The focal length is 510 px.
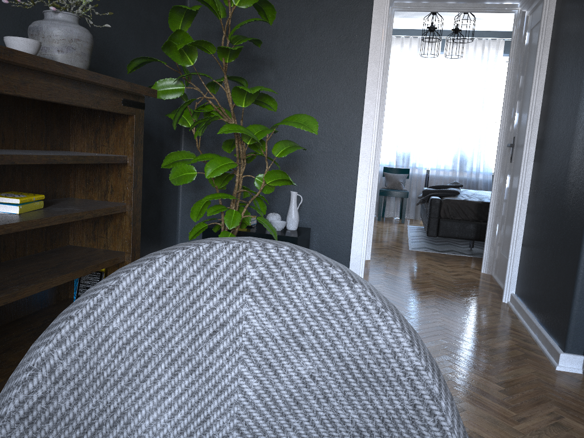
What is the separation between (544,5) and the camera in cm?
322

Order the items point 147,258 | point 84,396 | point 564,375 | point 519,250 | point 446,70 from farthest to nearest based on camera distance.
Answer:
1. point 446,70
2. point 519,250
3. point 564,375
4. point 147,258
5. point 84,396

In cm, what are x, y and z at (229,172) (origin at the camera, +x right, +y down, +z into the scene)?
(-47, -41, 381)

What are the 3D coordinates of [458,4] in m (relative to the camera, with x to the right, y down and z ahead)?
(1.37, -1.83, 4.16)

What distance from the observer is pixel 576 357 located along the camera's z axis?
7.74 feet

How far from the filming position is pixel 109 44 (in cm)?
282

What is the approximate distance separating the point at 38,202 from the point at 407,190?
630cm

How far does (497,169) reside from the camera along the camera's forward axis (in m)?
4.28

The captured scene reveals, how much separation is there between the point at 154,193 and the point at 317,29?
5.30ft

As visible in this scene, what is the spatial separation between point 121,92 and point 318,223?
1.86 meters

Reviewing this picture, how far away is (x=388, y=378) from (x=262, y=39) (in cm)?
345

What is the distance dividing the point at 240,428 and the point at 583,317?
2261 millimetres

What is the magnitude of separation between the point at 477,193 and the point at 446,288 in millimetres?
2272

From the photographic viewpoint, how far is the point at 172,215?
3.84 metres

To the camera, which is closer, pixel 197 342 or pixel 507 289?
pixel 197 342

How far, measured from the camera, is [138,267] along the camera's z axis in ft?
1.86

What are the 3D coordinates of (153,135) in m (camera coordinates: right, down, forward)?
(-0.94, -0.62, 3.42)

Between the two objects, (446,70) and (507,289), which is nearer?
(507,289)

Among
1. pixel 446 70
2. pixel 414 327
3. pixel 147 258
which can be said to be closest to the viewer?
pixel 147 258

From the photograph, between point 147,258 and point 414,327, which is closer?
point 147,258

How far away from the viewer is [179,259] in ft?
1.92

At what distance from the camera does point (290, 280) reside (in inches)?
23.5

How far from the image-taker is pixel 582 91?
253cm
